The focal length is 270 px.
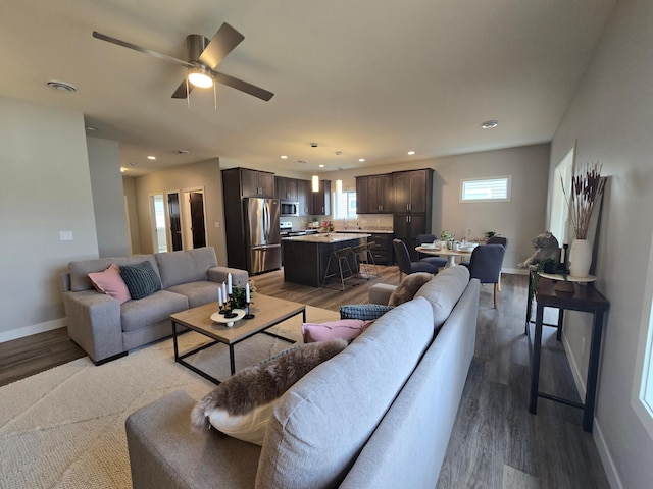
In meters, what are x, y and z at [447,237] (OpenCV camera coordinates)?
(2.03, -0.11, 4.57)

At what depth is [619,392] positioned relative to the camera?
1.39m

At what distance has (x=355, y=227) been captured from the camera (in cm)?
791

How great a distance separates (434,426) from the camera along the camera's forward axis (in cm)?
118

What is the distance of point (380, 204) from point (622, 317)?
581 cm

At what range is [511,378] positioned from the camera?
2.23 metres

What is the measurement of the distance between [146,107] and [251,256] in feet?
11.1

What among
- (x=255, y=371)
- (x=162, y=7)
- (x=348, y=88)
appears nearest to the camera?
(x=255, y=371)

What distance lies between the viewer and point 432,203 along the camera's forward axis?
6.57m

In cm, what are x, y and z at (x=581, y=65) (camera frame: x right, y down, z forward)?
(228, -160, 243)

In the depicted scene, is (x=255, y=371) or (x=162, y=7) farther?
(x=162, y=7)

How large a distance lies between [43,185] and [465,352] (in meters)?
4.72

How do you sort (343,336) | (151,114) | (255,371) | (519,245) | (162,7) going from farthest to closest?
(519,245)
(151,114)
(162,7)
(343,336)
(255,371)

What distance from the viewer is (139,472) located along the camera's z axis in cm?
104

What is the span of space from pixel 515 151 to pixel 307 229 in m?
5.46

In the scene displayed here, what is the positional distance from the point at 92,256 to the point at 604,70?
5513 millimetres

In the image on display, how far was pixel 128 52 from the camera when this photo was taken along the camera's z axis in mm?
2193

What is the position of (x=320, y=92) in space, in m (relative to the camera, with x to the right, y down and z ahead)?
(-0.06, -1.63, 2.91)

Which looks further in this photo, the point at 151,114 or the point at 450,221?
the point at 450,221

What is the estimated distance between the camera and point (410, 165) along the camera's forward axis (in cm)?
683

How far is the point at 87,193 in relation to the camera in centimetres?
351

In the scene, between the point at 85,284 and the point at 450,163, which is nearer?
the point at 85,284

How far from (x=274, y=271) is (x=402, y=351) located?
5.78 metres
